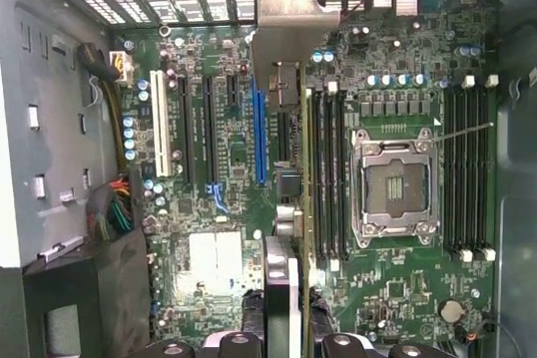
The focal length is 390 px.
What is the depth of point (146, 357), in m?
0.094
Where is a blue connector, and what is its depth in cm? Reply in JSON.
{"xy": [260, 154], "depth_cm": 33.4}
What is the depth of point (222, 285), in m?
0.345
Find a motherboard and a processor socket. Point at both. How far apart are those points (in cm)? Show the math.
Motherboard: pixel (401, 104), depth ≈ 33.1 cm
Processor socket: pixel (392, 177), depth ≈ 33.9 cm
Offset across the image ≈ 6.2 cm
Depth offset = 33.9 - 33.1 = 0.8 cm
Distance = √(offset across the image² + depth offset²) = √(6.2² + 0.8²) = 6.3 cm
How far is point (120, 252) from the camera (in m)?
0.265
